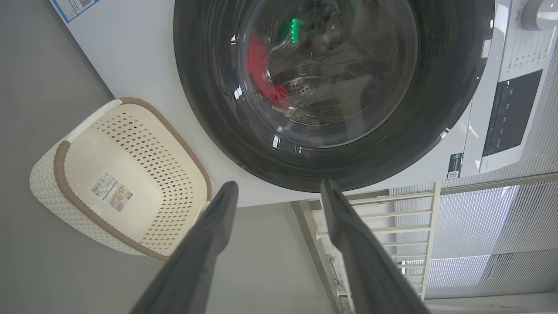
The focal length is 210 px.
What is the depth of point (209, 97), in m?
0.383
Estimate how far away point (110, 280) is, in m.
0.391
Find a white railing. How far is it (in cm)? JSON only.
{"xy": [414, 227], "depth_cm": 147.7}
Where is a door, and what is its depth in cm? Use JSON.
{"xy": [209, 109], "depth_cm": 39.2}
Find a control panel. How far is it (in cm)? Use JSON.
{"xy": [510, 114], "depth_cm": 35.0}
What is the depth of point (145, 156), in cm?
47.7
